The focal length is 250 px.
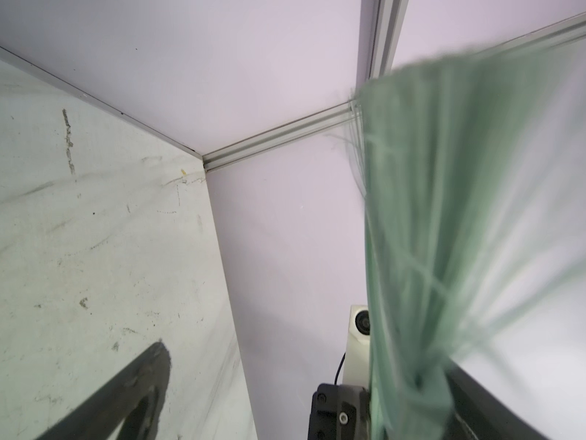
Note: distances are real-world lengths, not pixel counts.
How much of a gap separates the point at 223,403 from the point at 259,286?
222 millimetres

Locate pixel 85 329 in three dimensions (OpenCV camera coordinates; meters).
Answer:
(-0.202, 0.100, 0.244)

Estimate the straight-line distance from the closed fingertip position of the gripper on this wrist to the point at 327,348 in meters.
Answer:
0.502

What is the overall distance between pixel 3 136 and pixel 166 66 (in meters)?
0.183

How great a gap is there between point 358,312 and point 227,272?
415 millimetres

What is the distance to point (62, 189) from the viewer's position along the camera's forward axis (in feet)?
0.834

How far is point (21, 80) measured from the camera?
0.239 metres

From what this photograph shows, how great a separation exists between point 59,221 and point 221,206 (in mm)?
375

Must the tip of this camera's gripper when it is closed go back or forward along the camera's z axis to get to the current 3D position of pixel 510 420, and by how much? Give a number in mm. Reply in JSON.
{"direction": "back", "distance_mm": 32}

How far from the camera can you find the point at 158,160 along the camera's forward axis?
407mm

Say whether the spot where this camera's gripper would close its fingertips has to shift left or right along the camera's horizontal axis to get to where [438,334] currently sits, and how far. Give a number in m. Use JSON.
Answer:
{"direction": "right", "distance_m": 0.060}

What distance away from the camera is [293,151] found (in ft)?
1.899

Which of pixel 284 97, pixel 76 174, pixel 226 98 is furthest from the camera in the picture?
pixel 284 97

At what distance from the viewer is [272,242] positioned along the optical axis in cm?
58.2

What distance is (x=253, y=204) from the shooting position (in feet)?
1.956

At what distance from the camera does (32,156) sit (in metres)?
0.235

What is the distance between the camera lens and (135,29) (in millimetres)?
268

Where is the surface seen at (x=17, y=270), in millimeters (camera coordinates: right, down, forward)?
(-227, 39, 205)

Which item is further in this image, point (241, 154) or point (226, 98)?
point (241, 154)

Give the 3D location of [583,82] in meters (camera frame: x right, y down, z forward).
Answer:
(0.521, -0.230, 0.434)

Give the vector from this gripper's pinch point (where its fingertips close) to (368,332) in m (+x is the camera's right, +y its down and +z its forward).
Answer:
(0.075, 0.055, 0.152)

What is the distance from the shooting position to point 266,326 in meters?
0.576

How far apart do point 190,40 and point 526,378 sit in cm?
74.5

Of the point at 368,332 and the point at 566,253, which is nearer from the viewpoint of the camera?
the point at 368,332

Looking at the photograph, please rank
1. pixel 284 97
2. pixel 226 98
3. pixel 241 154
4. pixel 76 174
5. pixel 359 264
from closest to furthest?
pixel 76 174 → pixel 226 98 → pixel 284 97 → pixel 359 264 → pixel 241 154

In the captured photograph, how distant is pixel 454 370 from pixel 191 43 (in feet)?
1.238

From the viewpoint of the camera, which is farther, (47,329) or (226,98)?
(226,98)
